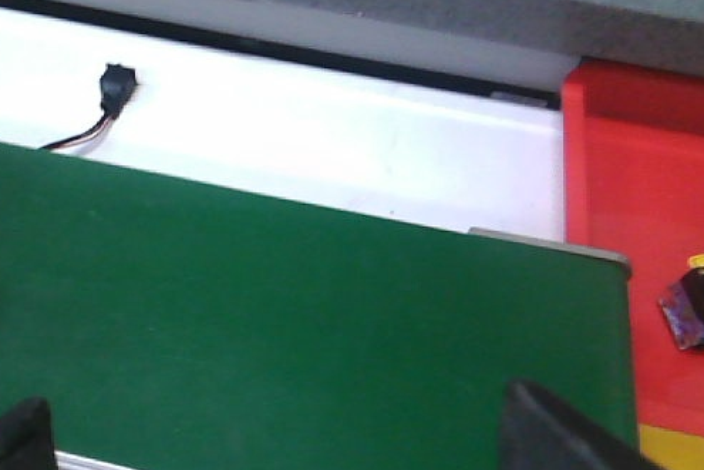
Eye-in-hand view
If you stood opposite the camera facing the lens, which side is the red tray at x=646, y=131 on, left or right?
left
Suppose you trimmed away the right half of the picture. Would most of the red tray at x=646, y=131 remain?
no
